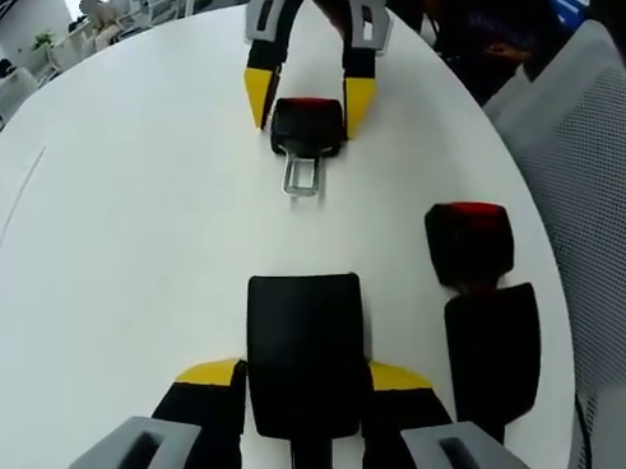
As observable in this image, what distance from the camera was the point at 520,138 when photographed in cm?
20.6

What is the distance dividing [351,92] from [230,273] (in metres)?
0.148

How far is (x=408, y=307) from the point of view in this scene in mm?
145

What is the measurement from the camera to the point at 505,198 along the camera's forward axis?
0.592 ft

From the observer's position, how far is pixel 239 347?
0.134 metres

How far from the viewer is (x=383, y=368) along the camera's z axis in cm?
9.5

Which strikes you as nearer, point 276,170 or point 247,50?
point 276,170

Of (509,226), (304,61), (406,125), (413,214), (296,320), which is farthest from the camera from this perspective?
(304,61)

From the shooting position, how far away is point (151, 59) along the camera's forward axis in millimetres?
300

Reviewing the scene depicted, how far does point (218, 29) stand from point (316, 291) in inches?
17.59

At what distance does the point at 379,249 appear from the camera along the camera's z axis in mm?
161

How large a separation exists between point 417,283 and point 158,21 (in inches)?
108.31

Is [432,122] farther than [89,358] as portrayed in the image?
Yes

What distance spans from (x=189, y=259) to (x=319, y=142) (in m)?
0.116

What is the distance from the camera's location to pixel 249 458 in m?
0.106

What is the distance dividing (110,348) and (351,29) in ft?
0.887

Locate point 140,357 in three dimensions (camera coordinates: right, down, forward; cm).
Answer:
(-10.2, 7.5, 12.7)

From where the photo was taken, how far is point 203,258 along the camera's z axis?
0.515 feet

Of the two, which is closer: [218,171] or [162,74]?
[218,171]

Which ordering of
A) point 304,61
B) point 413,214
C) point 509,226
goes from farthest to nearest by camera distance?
point 304,61
point 413,214
point 509,226

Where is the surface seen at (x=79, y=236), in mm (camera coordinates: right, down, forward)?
(-190, 2, 162)

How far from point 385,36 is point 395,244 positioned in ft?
0.479

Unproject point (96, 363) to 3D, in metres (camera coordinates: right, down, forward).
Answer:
(-0.141, 0.087, 0.121)
